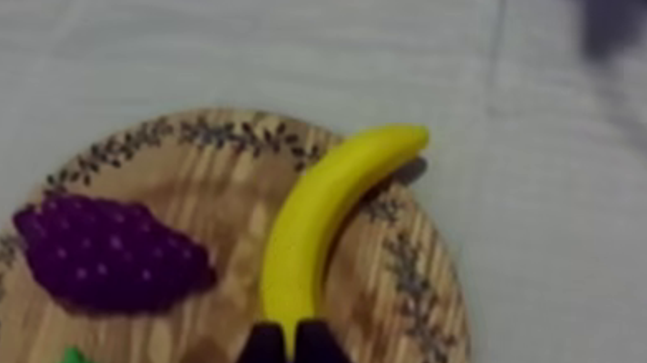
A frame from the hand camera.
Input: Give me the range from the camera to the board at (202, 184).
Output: 0.413 m.
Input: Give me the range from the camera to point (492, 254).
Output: 0.363 m.
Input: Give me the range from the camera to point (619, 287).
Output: 0.340 m.
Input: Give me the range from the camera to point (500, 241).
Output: 0.366 m.
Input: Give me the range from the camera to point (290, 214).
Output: 0.356 m.
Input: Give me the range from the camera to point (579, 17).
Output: 0.431 m.
